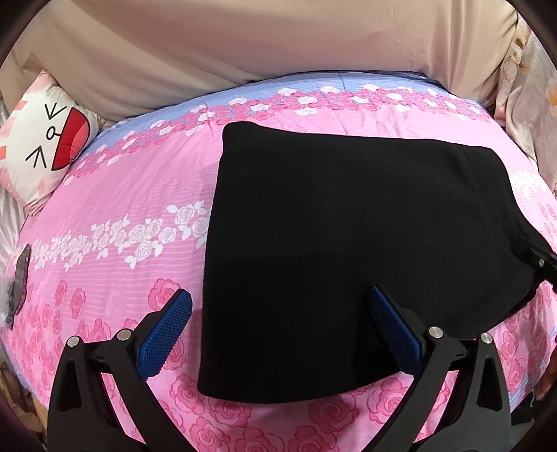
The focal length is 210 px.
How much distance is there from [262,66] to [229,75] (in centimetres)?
8.0

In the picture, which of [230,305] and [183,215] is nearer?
[230,305]

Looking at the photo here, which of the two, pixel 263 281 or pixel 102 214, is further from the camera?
pixel 102 214

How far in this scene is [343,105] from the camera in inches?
12.92

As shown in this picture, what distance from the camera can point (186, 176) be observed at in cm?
24.9

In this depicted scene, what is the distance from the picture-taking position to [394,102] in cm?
32.9

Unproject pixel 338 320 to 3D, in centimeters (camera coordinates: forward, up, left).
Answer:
(10.6, -5.1, -3.3)

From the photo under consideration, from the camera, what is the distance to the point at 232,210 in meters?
0.154

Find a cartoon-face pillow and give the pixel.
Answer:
(45,138)

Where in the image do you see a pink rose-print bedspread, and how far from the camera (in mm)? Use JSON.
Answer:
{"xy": [115, 194], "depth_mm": 256}

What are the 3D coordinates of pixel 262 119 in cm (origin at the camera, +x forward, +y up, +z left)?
(31.8, 17.3, 2.3)

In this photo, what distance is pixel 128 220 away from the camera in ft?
0.712

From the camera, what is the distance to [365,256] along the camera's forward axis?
0.389 ft

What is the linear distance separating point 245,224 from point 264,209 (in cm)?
1.6

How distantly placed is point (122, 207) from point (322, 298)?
27.0 cm

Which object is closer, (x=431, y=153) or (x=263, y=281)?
(x=263, y=281)

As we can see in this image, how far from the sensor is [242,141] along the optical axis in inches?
7.46

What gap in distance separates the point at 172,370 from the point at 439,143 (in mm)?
300

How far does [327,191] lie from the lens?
5.58 inches
